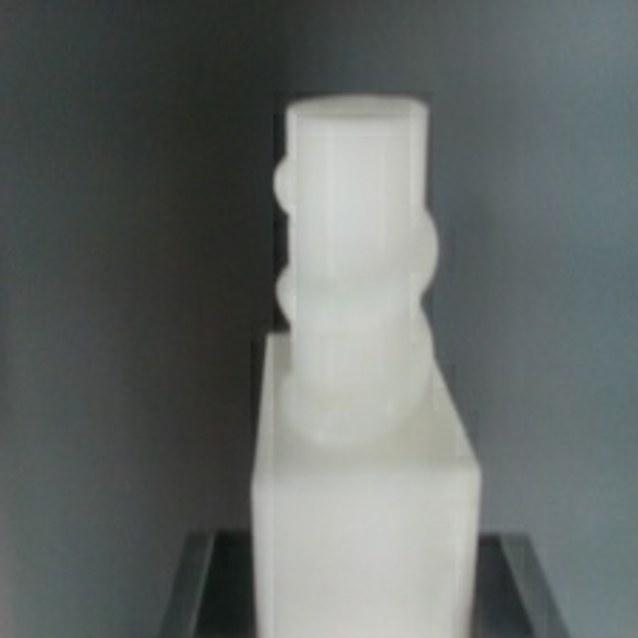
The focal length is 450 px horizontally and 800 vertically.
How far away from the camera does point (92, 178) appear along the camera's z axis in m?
0.095

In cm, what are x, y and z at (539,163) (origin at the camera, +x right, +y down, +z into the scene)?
(4.8, -1.9, 10.0)

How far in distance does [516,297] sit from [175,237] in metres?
0.079

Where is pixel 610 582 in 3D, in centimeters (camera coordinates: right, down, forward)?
(7.9, 4.1, 12.3)

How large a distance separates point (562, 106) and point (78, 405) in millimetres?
115

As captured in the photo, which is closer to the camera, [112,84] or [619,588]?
[112,84]

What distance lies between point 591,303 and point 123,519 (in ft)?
0.381

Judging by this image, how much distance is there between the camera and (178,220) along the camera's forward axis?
0.320 ft

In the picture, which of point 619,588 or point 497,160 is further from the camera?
point 619,588

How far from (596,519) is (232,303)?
0.100 metres

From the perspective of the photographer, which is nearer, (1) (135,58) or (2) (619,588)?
(1) (135,58)

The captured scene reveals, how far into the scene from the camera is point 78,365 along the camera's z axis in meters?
0.102

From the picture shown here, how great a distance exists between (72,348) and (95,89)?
0.109 feet

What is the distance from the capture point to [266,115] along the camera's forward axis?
95mm

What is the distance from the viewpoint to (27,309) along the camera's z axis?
0.325ft

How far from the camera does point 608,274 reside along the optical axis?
0.106 meters

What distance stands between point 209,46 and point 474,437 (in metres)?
0.080

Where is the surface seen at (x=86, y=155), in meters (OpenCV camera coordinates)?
(-0.049, -0.019, 0.094)

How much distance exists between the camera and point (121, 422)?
0.346 ft

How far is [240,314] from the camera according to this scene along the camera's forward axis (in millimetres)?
102

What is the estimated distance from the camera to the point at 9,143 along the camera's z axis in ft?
0.304
